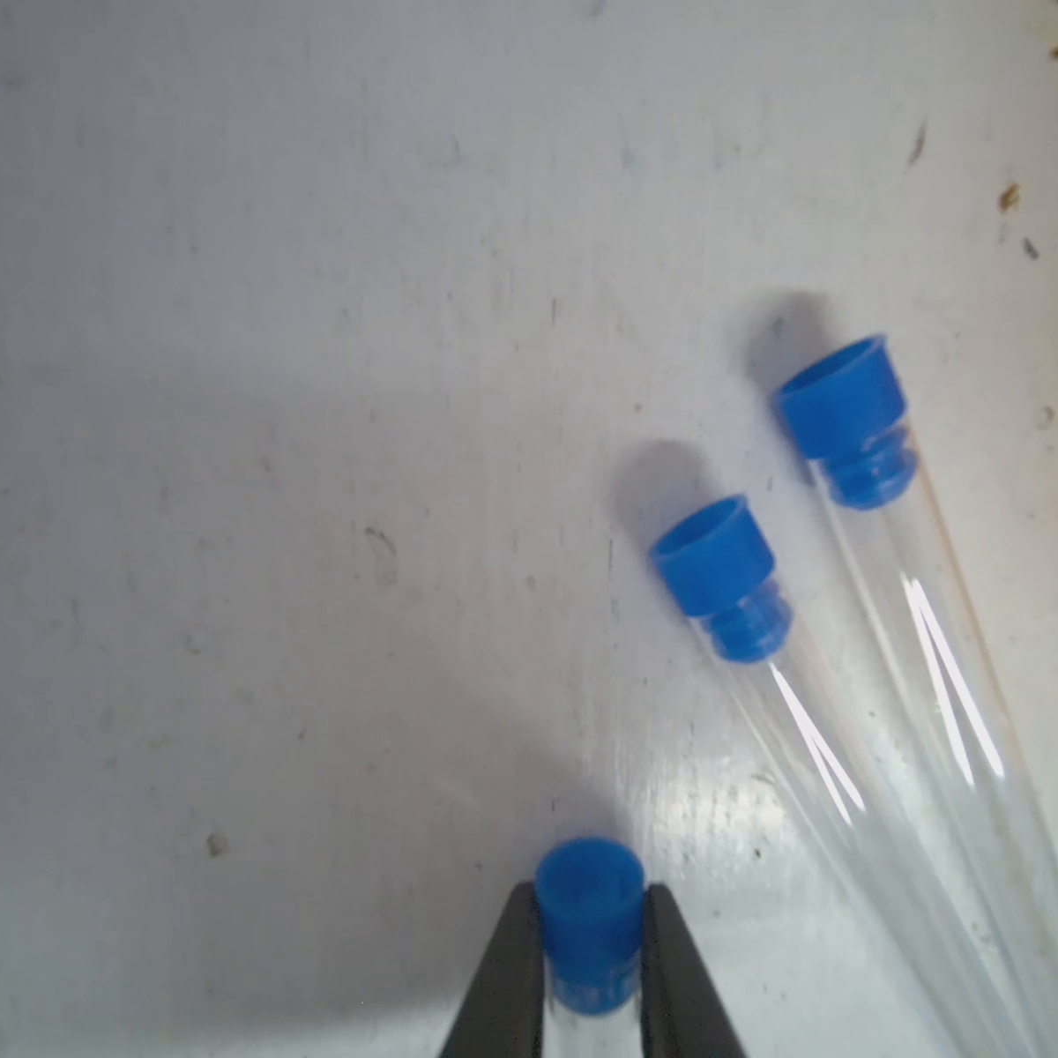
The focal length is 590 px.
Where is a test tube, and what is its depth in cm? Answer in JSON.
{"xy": [843, 402], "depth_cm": 8.5}
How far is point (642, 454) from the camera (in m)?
0.092
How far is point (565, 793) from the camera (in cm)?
9.8
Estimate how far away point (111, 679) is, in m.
0.086
